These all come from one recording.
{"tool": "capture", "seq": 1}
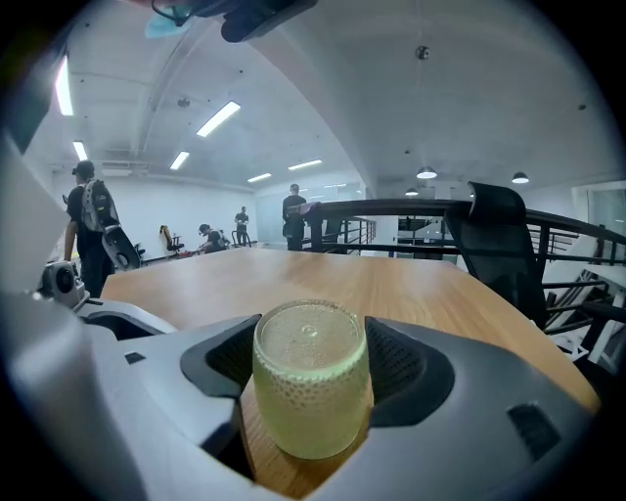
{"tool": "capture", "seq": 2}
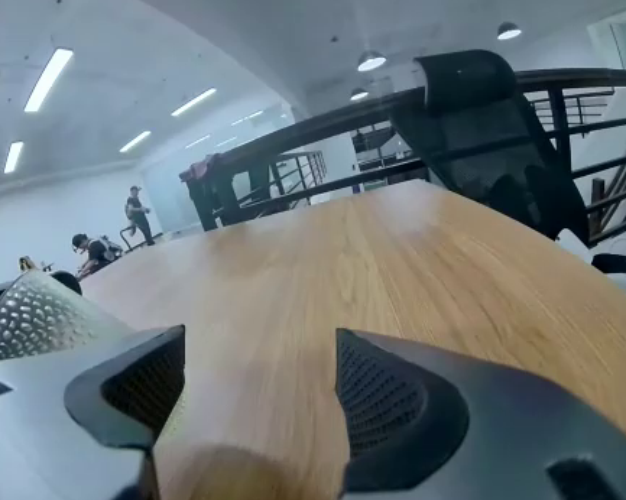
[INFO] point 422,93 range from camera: 534 mm.
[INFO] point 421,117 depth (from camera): 511 mm.
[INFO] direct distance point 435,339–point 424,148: 497 mm.
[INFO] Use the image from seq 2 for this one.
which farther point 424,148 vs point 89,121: Point 89,121.
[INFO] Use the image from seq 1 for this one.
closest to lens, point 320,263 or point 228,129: Point 320,263.
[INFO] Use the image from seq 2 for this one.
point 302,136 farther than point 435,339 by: 534 mm.
